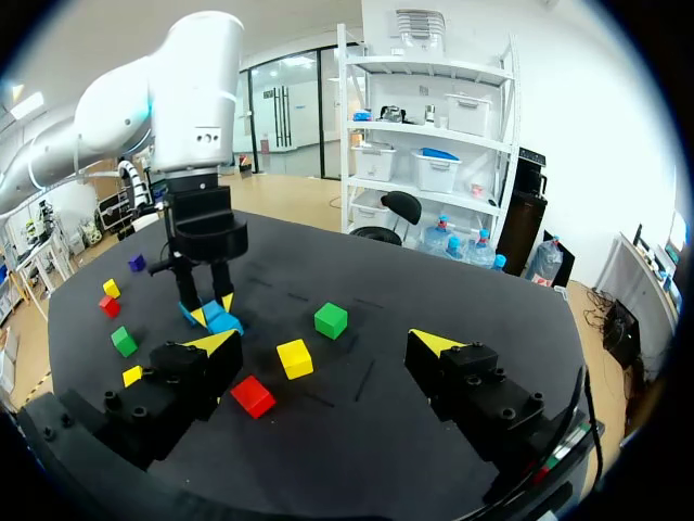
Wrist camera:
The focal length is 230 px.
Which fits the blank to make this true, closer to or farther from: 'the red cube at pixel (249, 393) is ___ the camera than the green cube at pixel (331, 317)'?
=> closer to
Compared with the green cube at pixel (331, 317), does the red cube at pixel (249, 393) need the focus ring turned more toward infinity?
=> no
